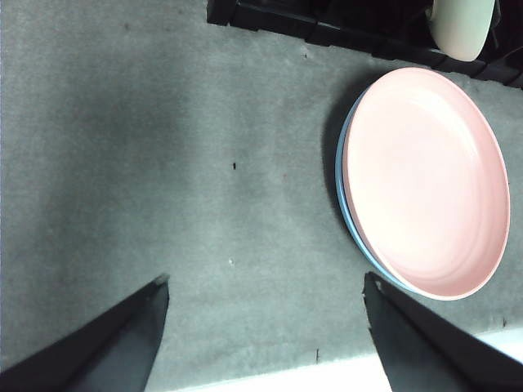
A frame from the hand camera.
Q1. What translation, sideways and vertical only, points the jaws at the black rack @ 387,28 (meters)?
A1. Just 0.109m to the right and 0.095m up.

Q2. Is the gripper currently to the right of the pink plate @ 426,183, so that it must move left? Yes or no?
A2. no

Q3. How much approach distance remains between the fingertips and the pink plate @ 426,183 (meters)?
A3. Approx. 0.229m.

